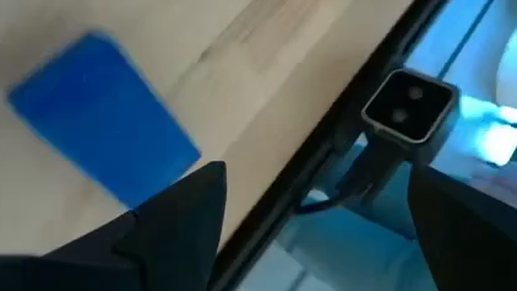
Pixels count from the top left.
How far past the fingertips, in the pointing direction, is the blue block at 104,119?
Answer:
Around 2.4 centimetres to go.
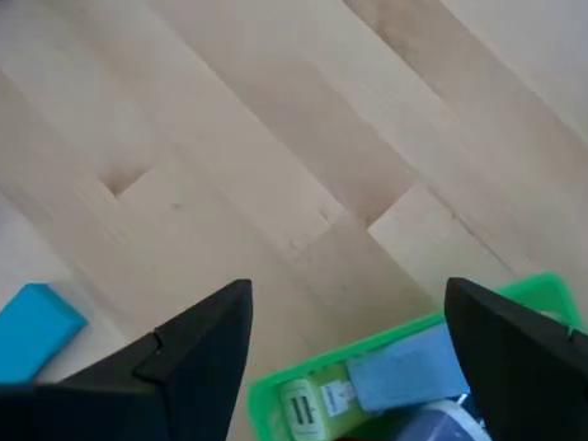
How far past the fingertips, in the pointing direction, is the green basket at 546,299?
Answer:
Around 7.2 centimetres to go.
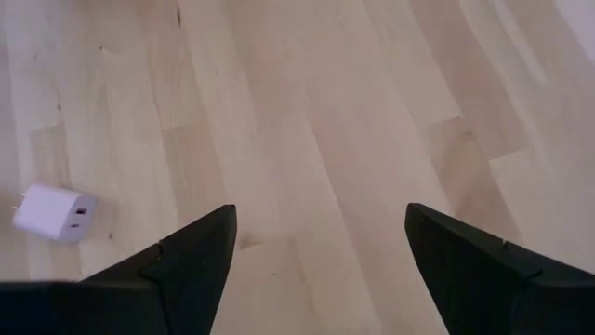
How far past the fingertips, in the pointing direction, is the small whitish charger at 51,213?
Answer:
Around 12.5 centimetres to go.
